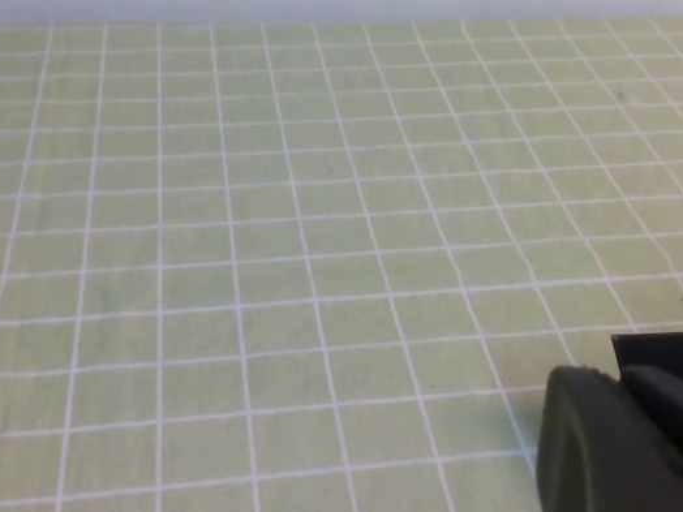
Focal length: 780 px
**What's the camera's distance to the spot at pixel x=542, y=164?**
The camera is 60.8 centimeters from the spot at pixel x=542, y=164.

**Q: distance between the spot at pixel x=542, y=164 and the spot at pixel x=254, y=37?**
approx 29.5 centimeters

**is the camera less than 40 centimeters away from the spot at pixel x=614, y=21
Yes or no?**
No

